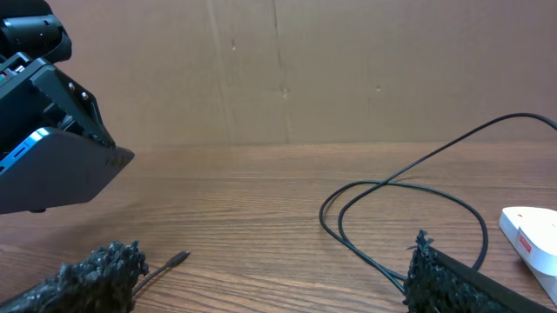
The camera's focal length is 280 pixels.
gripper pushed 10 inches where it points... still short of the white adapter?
No.

